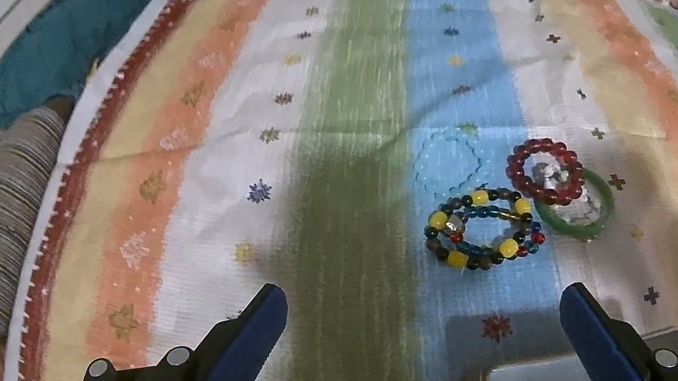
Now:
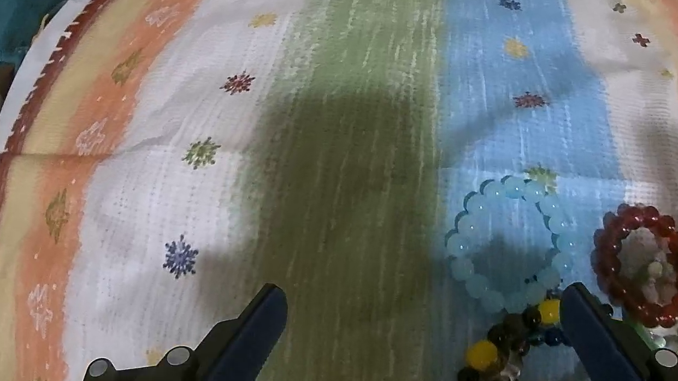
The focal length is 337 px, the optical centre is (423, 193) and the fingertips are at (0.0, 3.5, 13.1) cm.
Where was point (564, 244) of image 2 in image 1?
[485, 162]
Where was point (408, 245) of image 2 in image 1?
[393, 170]
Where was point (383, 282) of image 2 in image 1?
[380, 190]
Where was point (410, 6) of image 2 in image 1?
[384, 43]
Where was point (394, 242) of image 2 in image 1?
[385, 170]
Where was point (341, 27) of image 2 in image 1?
[343, 61]
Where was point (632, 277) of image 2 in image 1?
[535, 178]
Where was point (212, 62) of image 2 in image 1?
[263, 88]
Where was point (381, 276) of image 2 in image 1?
[379, 186]
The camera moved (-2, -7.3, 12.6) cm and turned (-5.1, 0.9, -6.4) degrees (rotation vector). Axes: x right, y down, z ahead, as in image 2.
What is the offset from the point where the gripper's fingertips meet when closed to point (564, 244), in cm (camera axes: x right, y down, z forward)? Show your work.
Match in image 1: (485, 162)
Lens distortion: small
Without the rotation = (485, 162) rotated by (5.1, -0.9, 6.4) degrees = (485, 139)
Shift in y = 139 - 244 = -105 px
Pixels from centre = 139 - 193 = -54 px
Depth = (focal length × move down - pixels from centre × move ahead) / shift = (337 × (-7.3) - (-54) × 12.6) / (-105) = (-2460.1 - (-680.4)) / (-105) = -1779.7 / (-105) = 16.9 cm
Right of the camera ≈ 7.6 cm
Down from the camera ≈ 2.7 cm
From the fingertips = (right, down, depth) - fingertips = (7.6, 2.7, 16.9) - (0.0, 3.5, 13.1) = (7.6, -0.8, 3.8) cm
Between the fingers? no
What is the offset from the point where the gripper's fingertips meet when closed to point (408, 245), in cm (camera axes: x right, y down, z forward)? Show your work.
Match in image 1: (393, 170)
Lens distortion: small
Without the rotation = (393, 170) rotated by (5.1, -0.9, 6.4) degrees = (392, 136)
Shift in y = 136 - 245 = -109 px
Pixels from centre = 136 - 193 = -57 px
Depth = (focal length × move down - pixels from centre × move ahead) / shift = (337 × (-7.3) - (-57) × 12.6) / (-109) = (-2460.1 - (-718.2)) / (-109) = -1741.9 / (-109) = 16.0 cm
Right of the camera = (x - centre x) × depth / focal length = (408 - 423) × 16.0 / 337 = -0.7 cm
Down from the camera = (y - centre y) × depth / focal length = (245 - 193) × 16.0 / 337 = 2.5 cm
From the fingertips = (right, down, depth) - fingertips = (-0.7, 2.5, 16.0) - (0.0, 3.5, 13.1) = (-0.7, -1.0, 2.9) cm
Between the fingers? no
